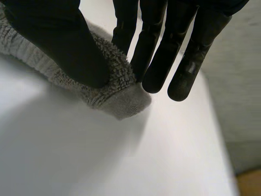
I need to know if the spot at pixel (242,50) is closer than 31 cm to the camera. no
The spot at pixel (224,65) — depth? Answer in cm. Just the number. 59.4
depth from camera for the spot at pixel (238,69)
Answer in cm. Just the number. 58.7
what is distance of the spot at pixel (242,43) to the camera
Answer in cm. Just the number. 54.3
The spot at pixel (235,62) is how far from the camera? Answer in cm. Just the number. 57.7
